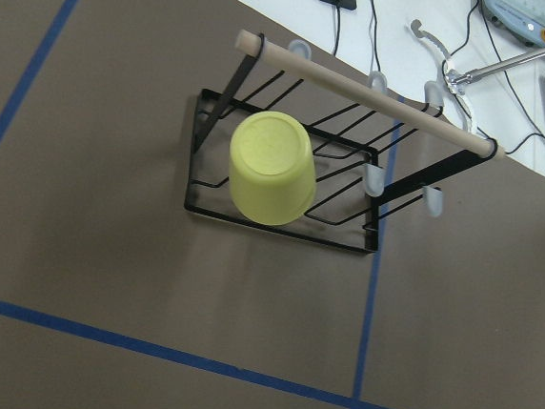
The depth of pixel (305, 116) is 0.53 metres.
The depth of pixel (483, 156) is 0.39 metres.
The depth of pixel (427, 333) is 0.52 metres.
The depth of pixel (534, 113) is 0.92 metres.
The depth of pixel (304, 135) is 0.31 metres.
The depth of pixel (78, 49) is 0.44 metres.
